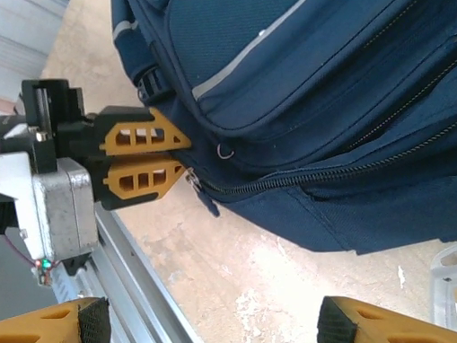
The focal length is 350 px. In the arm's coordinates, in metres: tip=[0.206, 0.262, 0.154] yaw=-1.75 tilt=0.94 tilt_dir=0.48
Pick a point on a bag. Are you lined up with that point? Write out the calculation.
Bag: at (329, 71)
Going straight down, the gripper lands at: (377, 289)
Error right in the picture ≈ 0.009 m, after correcting for the viewing angle (in raw pixels, the point is left of the landing spot)
Error up in the picture ≈ 0.102 m
Picture right, in the arm's axes = (cos(yaw), sin(yaw)) = (cos(-1.75), sin(-1.75)) = (-0.178, -0.984)
Picture up, in the arm's axes = (-sin(yaw), cos(yaw)) = (0.984, -0.178)
Move = error right · picture right + error up · picture up = 0.009 · (-0.178, -0.984) + 0.102 · (0.984, -0.178) = (0.099, -0.027) m
New position = tip + move = (0.206, 0.262) + (0.099, -0.027) = (0.305, 0.235) m
Distance to move = √(0.099² + (-0.027)²) = 0.103 m
Lined up (within 0.02 m)? 0.103 ≥ 0.02, so no
